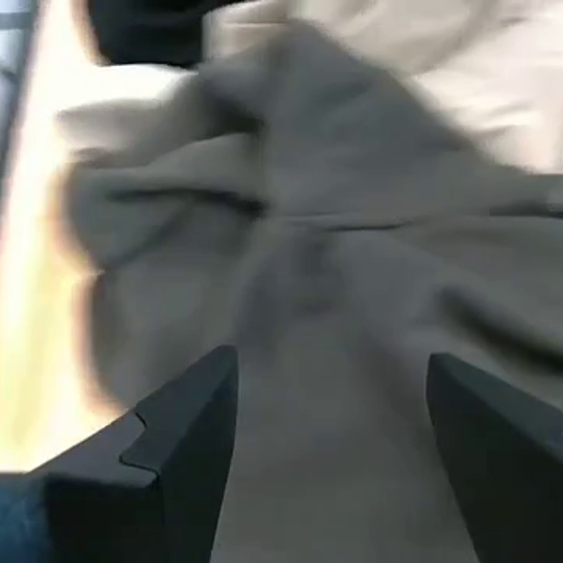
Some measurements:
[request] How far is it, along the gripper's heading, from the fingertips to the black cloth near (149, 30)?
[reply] 11.4 inches
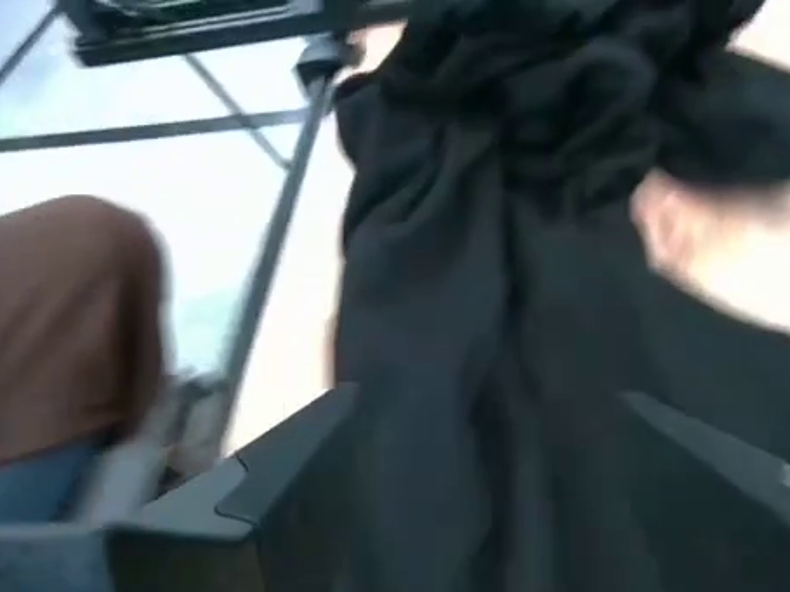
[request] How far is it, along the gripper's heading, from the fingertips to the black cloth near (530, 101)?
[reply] 10.1 inches
